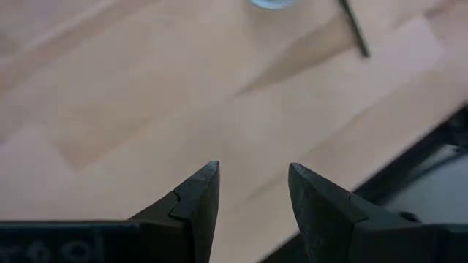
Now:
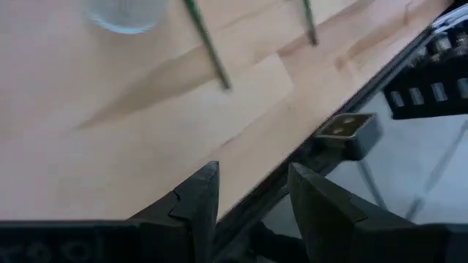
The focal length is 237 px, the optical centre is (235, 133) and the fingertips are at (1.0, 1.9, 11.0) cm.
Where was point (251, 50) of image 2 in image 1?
[393, 13]
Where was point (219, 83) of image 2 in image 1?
[357, 52]
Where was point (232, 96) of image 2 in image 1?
[371, 64]
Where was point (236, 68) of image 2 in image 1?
[375, 33]
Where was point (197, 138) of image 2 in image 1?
[334, 108]
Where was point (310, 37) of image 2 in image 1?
out of view
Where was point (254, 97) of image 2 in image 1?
[395, 65]
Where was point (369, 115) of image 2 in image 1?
out of view
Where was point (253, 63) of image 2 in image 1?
[394, 27]
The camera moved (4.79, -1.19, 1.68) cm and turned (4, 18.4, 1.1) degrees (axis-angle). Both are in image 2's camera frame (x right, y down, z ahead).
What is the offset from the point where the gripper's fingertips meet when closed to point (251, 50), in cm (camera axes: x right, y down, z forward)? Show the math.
Same point in image 1: (393, 13)
Lens distortion: small
Without the rotation = (393, 13) rotated by (-4, -18.4, -1.1) degrees = (295, 46)
Shift in x = 295 - 251 = 44 px
Pixels from centre = 295 - 235 = 60 px
Depth = (focal length × move right - pixels from centre × move ahead) / shift = (237 × 4.79 - 60 × 1.68) / 44 = (1135.23 - 100.8) / 44 = 1034.43 / 44 = 23.5 cm
Right of the camera = (x - centre x) × depth / focal length = (251 - 235) × 23.5 / 237 = 1.6 cm
Down from the camera = (y - centre y) × depth / focal length = (50 - 133) × 23.5 / 237 = -8.2 cm
Offset = (right, down, depth) - fingertips = (1.6, -8.2, 23.5) - (1.0, 1.9, 11.0) = (0.6, -10.1, 12.5) cm
Between the fingers? no
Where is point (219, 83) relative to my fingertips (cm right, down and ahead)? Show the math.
Same point in image 1: (357, 52)
Lens distortion: small
Without the rotation = (357, 52) rotated by (-4, -18.4, -1.1) degrees = (269, 76)
Shift in x = 269 - 219 = 50 px
Pixels from centre = 269 - 235 = 34 px
Depth = (focal length × move right - pixels from centre × move ahead) / shift = (237 × 4.79 - 34 × 1.68) / 50 = (1135.23 - 57.12) / 50 = 1078.11 / 50 = 21.6 cm
Right of the camera = (x - centre x) × depth / focal length = (219 - 235) × 21.6 / 237 = -1.5 cm
Down from the camera = (y - centre y) × depth / focal length = (83 - 133) × 21.6 / 237 = -4.6 cm
Offset = (right, down, depth) - fingertips = (-1.5, -4.6, 21.6) - (1.0, 1.9, 11.0) = (-2.5, -6.5, 10.6) cm
Between the fingers? no
